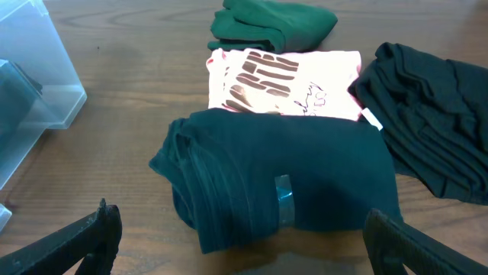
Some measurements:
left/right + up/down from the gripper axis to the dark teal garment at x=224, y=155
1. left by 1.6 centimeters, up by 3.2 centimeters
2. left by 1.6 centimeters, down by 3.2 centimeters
2.
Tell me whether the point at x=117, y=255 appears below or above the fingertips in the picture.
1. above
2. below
2.
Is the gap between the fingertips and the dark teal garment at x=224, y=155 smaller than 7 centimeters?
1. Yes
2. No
2.
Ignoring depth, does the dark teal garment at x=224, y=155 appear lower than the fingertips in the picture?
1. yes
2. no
2.
